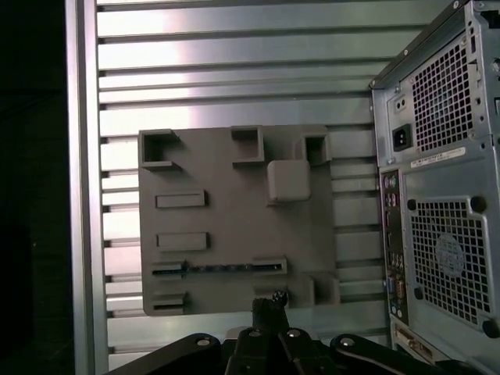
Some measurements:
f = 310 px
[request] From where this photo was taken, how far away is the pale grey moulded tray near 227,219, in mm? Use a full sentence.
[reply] In camera coordinates, the pale grey moulded tray near 227,219 has a depth of 347mm.
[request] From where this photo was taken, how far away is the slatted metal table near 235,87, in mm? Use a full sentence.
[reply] In camera coordinates, the slatted metal table near 235,87 has a depth of 363mm.
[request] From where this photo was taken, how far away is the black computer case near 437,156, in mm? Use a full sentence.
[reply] In camera coordinates, the black computer case near 437,156 has a depth of 244mm.
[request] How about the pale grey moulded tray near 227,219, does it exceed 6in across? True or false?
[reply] true
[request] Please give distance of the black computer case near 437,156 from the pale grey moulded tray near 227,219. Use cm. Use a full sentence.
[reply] From the black computer case near 437,156 to the pale grey moulded tray near 227,219 it is 21.2cm.
